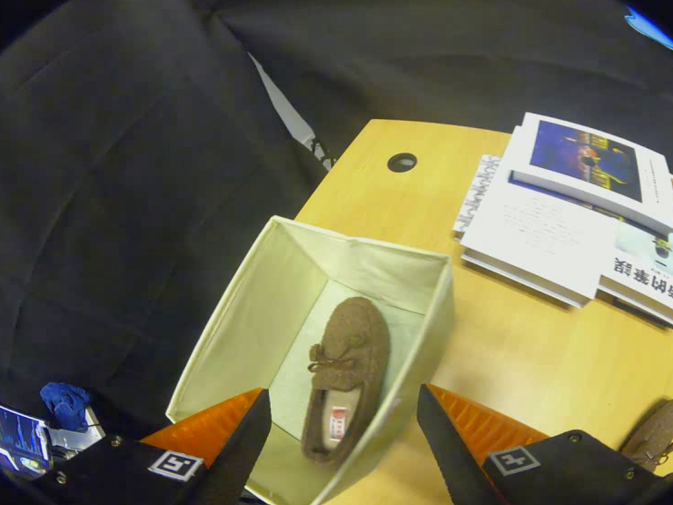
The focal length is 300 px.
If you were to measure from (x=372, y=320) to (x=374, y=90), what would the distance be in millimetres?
610

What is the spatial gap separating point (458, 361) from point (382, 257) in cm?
18.8

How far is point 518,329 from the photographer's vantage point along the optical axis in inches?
12.01

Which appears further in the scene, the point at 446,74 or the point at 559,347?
the point at 446,74

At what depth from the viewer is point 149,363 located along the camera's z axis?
0.78 m

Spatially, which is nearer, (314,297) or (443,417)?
(443,417)

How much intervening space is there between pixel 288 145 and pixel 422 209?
0.61 metres

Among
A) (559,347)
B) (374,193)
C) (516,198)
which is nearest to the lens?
(559,347)

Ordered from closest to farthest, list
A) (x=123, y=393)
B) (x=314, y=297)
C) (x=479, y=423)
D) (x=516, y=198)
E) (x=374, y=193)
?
(x=479, y=423), (x=516, y=198), (x=314, y=297), (x=374, y=193), (x=123, y=393)

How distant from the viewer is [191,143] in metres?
0.69

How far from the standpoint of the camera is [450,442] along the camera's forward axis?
0.09 m

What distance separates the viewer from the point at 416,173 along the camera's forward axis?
0.53 meters

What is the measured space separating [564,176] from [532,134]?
10.2 centimetres

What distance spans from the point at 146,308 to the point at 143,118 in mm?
610

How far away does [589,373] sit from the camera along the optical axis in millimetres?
227

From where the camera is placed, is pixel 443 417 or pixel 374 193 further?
pixel 374 193

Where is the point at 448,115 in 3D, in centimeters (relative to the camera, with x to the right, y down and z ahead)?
(24.2, -35.3, 56.5)

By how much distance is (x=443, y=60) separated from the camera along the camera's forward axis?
1.430 feet

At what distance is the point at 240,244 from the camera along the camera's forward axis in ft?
3.00

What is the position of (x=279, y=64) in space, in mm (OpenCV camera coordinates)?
(-164, -611, 671)

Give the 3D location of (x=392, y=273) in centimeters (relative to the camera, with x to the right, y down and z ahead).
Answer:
(5.5, 2.4, 28.9)

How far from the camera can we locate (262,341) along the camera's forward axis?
0.34 meters

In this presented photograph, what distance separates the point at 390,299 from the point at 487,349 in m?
0.14
